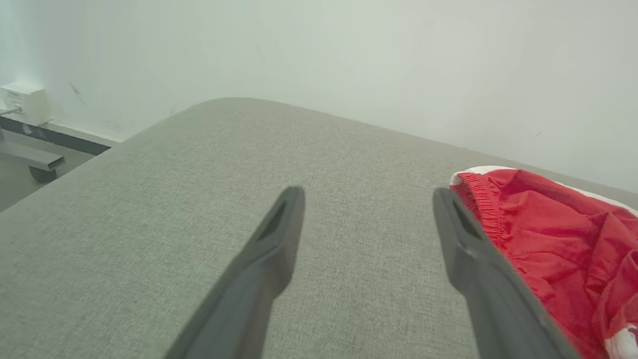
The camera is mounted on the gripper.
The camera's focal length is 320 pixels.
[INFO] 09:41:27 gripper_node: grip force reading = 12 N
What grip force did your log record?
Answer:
The log recorded a grip force of 12 N.
I want to know how far pixel <339, 265> is from the camera. No need to be exact.
Answer:
24 centimeters
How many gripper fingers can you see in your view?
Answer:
Two
Tell me if the garment at <593, 266> is farther away than pixel <329, 69>. (yes/no)
Answer:
no
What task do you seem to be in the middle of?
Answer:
Probably picking up or folding fabric
How far is the garment at <593, 266> located from pixel <603, 210>? No need to be exact.
Answer:
7 centimeters
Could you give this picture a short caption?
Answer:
Red cloth on a grey surface
Between pixel <539, 92> and pixel <400, 271>, which is further from where the shot was taken?
Answer:
pixel <539, 92>
